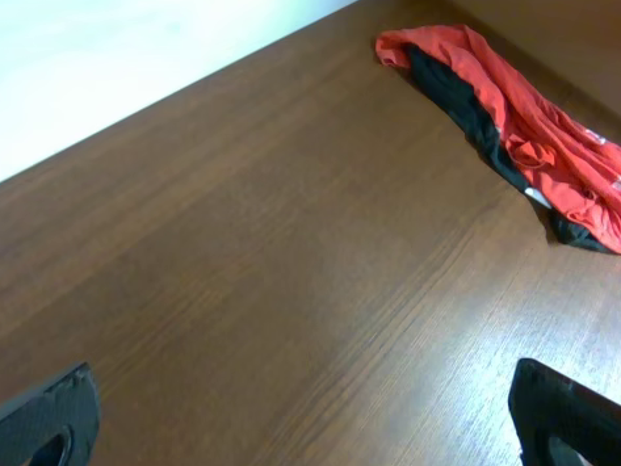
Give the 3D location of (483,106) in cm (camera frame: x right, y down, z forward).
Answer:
(27.4, -19.9, 67.3)

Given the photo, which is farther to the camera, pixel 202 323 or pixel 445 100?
pixel 445 100

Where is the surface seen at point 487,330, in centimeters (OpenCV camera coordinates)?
(20.7, 11.4, 49.9)

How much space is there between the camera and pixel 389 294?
1.610ft

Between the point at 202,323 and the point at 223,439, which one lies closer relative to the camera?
the point at 223,439

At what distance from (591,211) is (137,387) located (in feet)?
2.05

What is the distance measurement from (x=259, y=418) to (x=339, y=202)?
0.892ft

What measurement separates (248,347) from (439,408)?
0.672 ft

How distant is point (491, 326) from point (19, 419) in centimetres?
51.3

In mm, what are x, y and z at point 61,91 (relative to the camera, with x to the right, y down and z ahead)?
(-254, -144, 428)

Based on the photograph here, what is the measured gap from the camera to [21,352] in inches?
14.57

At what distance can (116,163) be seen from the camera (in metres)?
0.49

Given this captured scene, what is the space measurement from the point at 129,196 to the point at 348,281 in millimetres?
265

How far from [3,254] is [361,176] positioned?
1.363 feet

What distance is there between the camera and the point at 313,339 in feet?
1.45

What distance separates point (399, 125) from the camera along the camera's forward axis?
649 millimetres

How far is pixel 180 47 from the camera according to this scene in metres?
0.52

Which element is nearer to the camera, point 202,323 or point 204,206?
point 202,323

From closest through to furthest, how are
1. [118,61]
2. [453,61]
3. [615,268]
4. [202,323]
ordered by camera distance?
[202,323] < [118,61] < [615,268] < [453,61]

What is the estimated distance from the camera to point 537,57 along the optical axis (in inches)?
33.92

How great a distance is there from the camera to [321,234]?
1.677ft

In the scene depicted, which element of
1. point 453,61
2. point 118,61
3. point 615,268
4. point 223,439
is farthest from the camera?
point 453,61

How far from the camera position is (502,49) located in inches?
33.54
